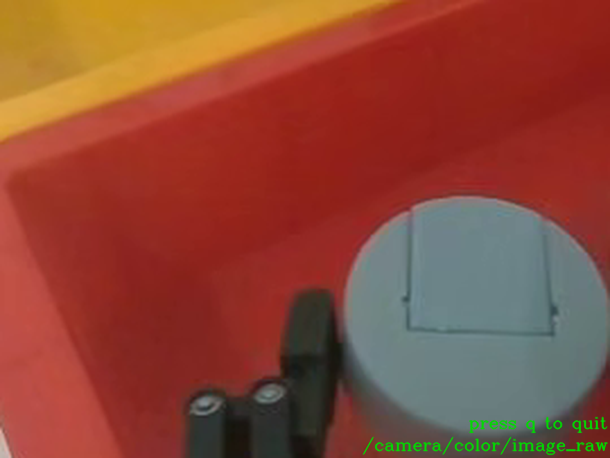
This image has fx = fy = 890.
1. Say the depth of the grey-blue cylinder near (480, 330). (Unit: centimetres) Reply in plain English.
It's 16.3 cm away.
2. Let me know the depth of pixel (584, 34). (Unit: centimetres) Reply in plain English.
That's 25.7 cm.
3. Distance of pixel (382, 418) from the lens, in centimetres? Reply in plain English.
16.4 cm, roughly.
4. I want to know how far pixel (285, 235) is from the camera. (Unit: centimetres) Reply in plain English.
The depth is 26.1 cm.
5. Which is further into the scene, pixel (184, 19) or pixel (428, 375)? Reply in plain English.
I think pixel (184, 19).
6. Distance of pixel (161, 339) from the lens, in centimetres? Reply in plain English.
The camera is 24.8 cm from pixel (161, 339).
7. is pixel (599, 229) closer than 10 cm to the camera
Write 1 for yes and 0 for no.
0
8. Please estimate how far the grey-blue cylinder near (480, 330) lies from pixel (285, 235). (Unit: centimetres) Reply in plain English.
Roughly 10.6 cm in a straight line.
